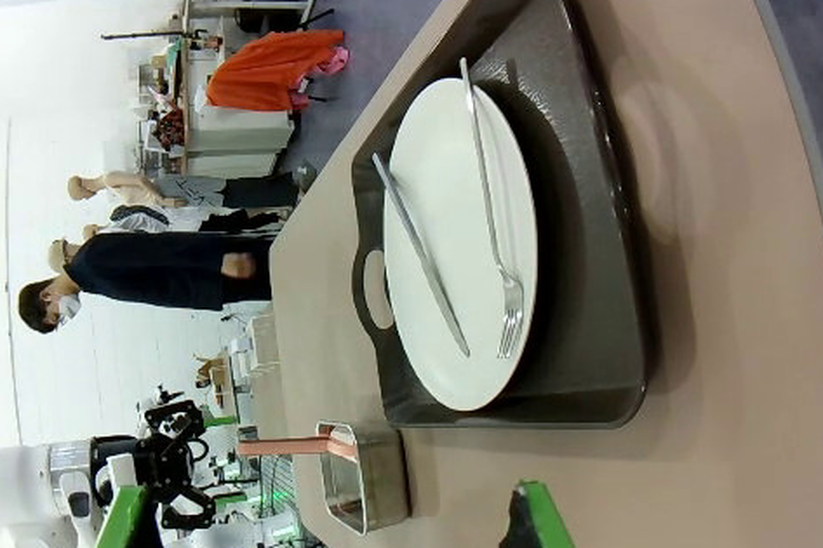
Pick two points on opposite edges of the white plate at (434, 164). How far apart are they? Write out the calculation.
True span ≈ 25.5 cm
Opposite edges: (454, 78), (467, 409)
Span in the image = √((467 - 454)² + (409 - 78)²) = 331 px
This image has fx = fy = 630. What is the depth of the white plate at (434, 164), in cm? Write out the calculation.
Distance = focal length × true span / span in the image = 630 × 25.5 / 331 = 48.5 cm
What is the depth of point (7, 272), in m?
4.092
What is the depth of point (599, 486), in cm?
36.7
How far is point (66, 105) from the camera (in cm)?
424.5
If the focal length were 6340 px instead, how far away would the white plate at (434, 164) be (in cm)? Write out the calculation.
Distance = focal length × true span / span in the image = 6340 × 25.5 / 331 = 488.4 cm
